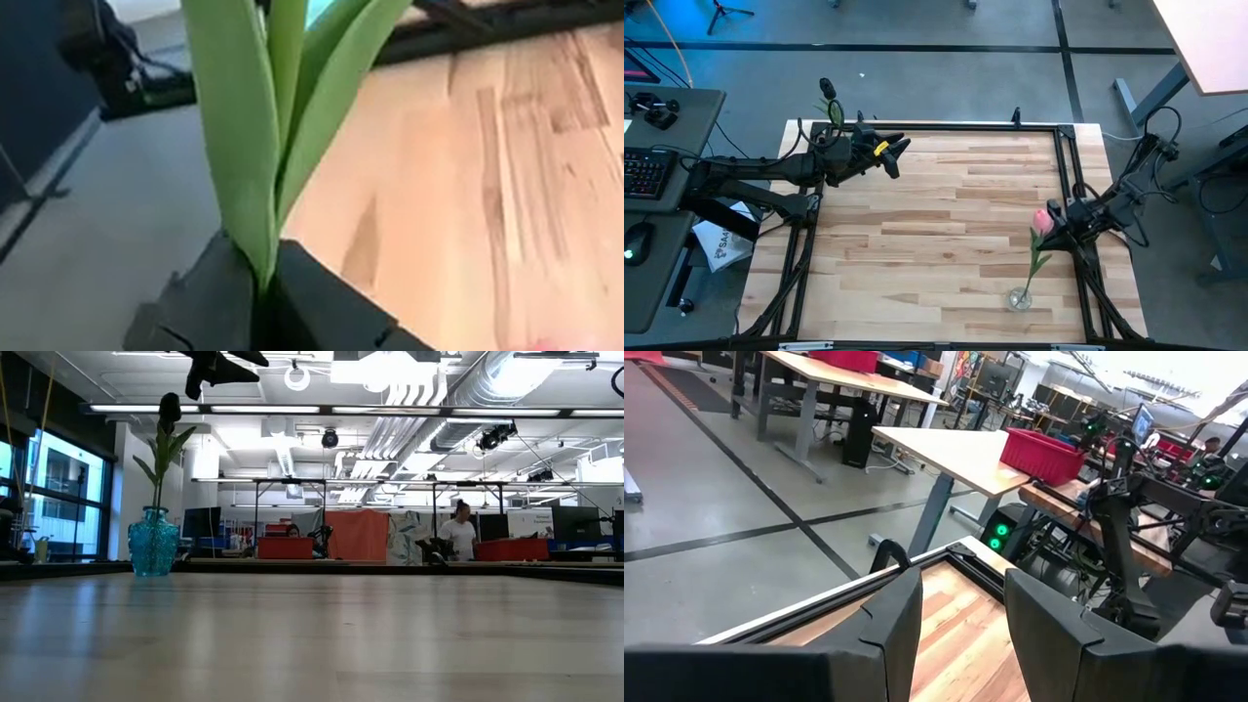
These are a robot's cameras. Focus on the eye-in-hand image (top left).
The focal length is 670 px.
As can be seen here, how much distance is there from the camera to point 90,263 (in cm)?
224.2

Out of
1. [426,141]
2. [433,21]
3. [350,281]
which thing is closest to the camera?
[350,281]

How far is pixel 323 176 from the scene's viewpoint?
66.6 cm

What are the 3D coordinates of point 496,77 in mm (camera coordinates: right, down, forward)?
(184, -101, 721)

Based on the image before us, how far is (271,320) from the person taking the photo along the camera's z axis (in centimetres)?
9.1

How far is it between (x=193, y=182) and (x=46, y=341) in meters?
0.81

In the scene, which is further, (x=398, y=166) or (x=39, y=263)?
(x=39, y=263)

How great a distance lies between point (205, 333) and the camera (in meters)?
0.07

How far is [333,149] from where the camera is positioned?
69.9 cm

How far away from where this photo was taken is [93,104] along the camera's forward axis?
3.19 m

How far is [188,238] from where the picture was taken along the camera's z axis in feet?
7.28

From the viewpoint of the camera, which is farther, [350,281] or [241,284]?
[350,281]

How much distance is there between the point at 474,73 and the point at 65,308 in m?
1.72

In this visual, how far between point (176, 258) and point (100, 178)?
0.78 meters

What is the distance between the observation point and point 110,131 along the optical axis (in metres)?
3.08

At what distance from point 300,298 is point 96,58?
0.85m

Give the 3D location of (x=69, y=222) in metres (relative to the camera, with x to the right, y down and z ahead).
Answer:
(-0.944, 0.182, 2.511)

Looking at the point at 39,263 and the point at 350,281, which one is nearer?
the point at 350,281

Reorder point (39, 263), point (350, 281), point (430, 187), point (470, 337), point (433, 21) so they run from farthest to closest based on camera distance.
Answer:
1. point (39, 263)
2. point (433, 21)
3. point (430, 187)
4. point (350, 281)
5. point (470, 337)

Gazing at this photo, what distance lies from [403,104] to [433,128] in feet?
0.21

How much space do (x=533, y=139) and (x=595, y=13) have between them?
20.8cm

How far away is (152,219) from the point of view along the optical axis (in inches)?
92.99

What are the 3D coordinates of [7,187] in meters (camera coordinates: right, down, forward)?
(-1.240, 0.048, 2.586)
